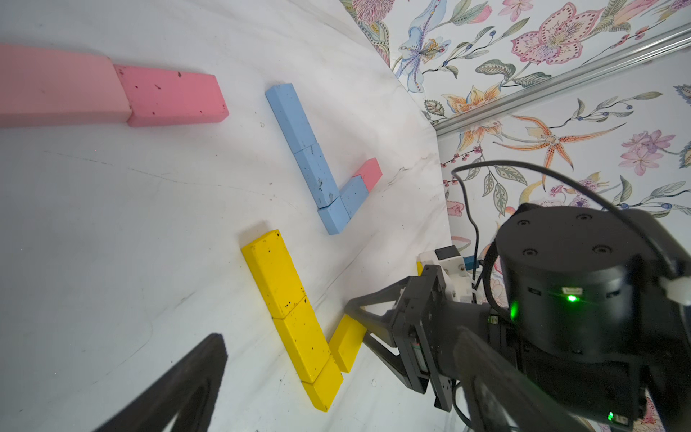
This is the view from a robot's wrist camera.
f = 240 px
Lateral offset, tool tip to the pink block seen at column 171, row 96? 10.8 centimeters to the left
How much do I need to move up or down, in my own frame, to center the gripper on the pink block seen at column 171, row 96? 7.9 centimeters up
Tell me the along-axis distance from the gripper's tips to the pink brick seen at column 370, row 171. 27.0 centimeters
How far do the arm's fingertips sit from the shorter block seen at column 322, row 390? 14.7 centimeters
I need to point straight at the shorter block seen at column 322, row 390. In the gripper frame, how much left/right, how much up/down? 1.7 centimeters to the left / 13.5 centimeters down
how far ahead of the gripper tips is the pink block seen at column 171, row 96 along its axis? 10.5 centimeters
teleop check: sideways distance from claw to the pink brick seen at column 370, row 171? 4.1 centimeters to the right
